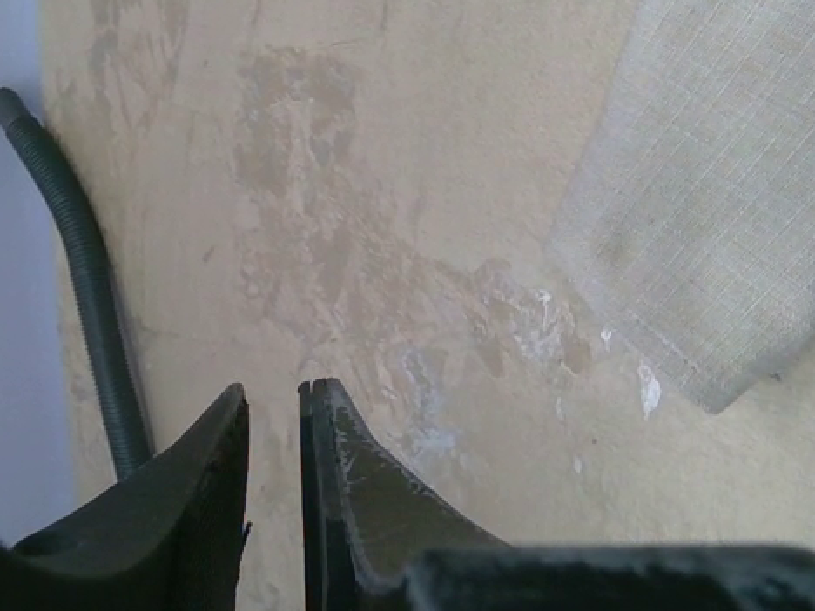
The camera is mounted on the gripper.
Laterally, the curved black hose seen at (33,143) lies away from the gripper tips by 19 cm to the left.
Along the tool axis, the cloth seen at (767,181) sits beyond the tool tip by 7 cm.
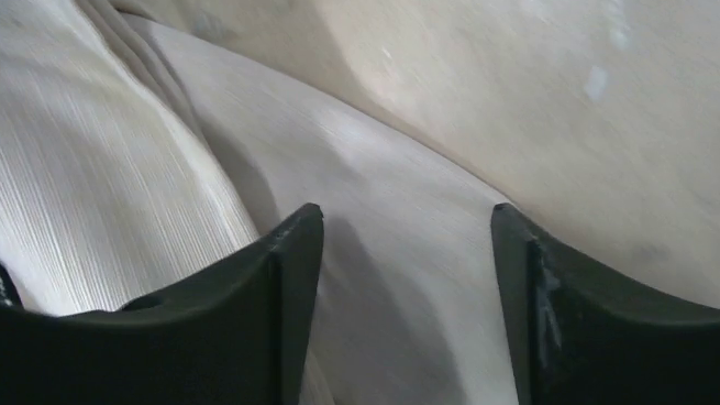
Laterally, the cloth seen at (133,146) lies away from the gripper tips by 8 cm to the left.
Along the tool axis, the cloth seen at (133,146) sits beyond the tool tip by 1 cm.
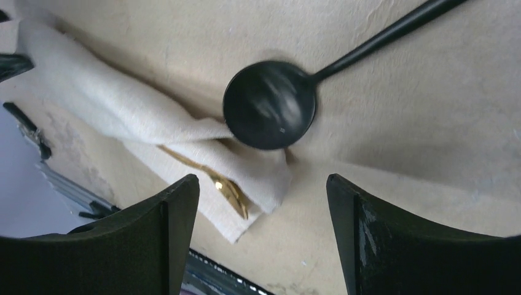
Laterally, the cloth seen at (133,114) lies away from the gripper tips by 9 cm to the left.
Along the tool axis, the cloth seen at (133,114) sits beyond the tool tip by 6 cm.
